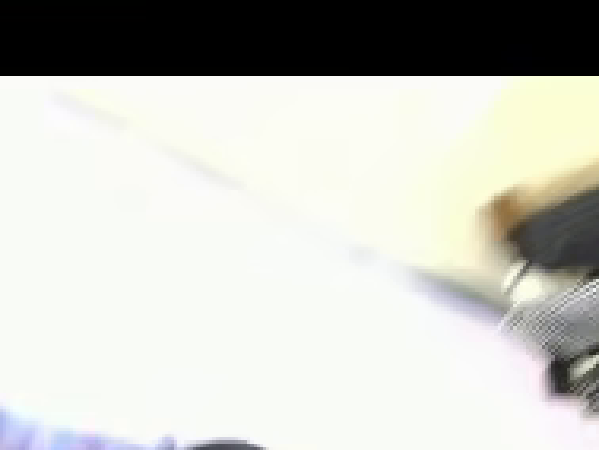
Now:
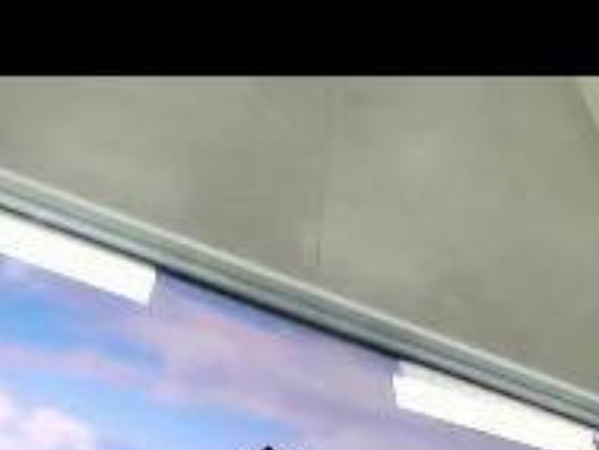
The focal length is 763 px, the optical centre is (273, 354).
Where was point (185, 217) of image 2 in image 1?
out of view
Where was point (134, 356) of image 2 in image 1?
out of view
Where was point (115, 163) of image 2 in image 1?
out of view
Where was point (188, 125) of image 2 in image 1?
out of view
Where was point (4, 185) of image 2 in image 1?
out of view
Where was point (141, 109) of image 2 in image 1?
out of view
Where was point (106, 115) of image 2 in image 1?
out of view
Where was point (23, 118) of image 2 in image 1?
out of view
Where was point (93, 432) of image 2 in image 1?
out of view
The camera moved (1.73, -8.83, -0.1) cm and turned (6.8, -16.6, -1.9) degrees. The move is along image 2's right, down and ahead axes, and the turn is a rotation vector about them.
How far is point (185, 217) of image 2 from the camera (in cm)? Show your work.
Match in image 1: out of view, so can't triangulate
Estimated depth ≈ 93.5 cm
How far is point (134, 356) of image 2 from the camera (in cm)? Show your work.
Match in image 1: out of view, so can't triangulate
Estimated depth ≈ 75.9 cm
